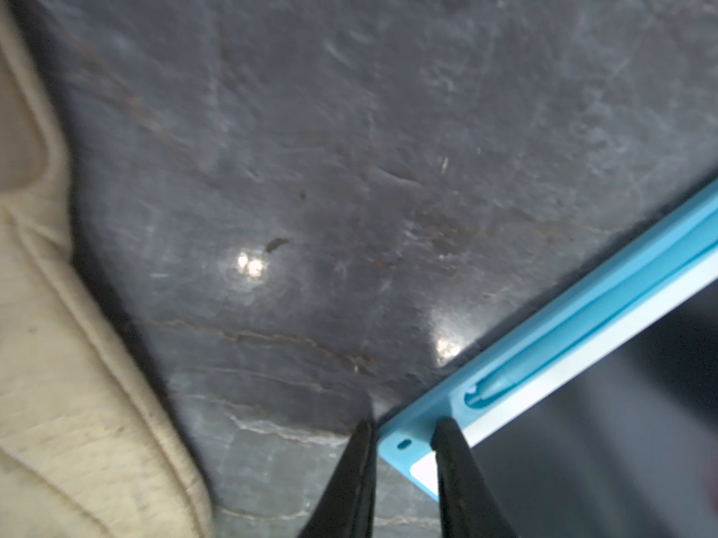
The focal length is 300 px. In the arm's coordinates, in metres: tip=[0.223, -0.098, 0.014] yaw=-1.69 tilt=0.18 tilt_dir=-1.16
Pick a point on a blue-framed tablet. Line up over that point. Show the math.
Blue-framed tablet: at (625, 299)
Where the gripper would land: (397, 435)
Offset right in the image ~ 0.065 m
Offset up in the image ~ 0.042 m
Image right, in the arm's axes = (cos(yaw), sin(yaw)) = (cos(-1.69), sin(-1.69)) = (-0.119, -0.993)
Image up, in the arm's axes = (-sin(yaw), cos(yaw)) = (0.993, -0.119)
Move = offset right * image right + offset up * image up = 0.065 * (-0.119, -0.993) + 0.042 * (0.993, -0.119) = (0.034, -0.070) m
New position = tip + move = (0.223, -0.098) + (0.034, -0.070) = (0.257, -0.168) m
Distance to move = sqrt(0.034**2 + (-0.070)**2) = 0.078 m
Lined up to begin with (within 0.02 m)? 0.078 >= 0.02, so no
